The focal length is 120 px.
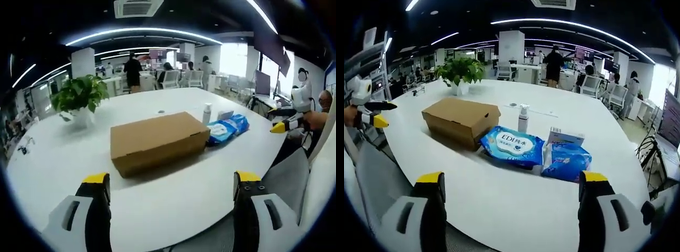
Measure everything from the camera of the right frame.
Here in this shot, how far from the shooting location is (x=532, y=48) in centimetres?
531.1

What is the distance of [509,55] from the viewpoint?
491.6 centimetres

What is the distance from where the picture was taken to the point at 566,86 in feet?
8.855

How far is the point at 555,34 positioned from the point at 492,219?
6.580 metres

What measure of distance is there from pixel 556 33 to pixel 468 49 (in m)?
4.675

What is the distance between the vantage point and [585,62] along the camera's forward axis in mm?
2403

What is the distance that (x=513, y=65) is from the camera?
3.254 m

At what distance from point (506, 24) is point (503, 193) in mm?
5805

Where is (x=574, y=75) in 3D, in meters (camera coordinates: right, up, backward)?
(1.717, 1.380, -2.590)

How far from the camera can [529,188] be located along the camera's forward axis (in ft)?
0.808

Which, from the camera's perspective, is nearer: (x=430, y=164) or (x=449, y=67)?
(x=430, y=164)

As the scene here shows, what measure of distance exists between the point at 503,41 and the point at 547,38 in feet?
8.005

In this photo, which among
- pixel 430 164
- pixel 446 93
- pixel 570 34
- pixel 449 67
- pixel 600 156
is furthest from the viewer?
pixel 570 34

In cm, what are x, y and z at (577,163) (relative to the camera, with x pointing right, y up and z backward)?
(16.3, -9.5, -24.3)

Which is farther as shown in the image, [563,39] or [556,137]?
[563,39]

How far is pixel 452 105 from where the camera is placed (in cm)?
41.6

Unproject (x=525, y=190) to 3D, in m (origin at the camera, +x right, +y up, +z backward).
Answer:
(0.033, -0.153, -0.241)

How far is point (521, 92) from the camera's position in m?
0.846

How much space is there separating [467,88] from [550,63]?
2376mm

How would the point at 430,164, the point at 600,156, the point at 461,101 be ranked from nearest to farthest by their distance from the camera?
the point at 430,164 < the point at 600,156 < the point at 461,101

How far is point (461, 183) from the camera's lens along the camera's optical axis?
245 mm

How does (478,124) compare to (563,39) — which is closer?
(478,124)

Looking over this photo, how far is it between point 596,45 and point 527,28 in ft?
12.590
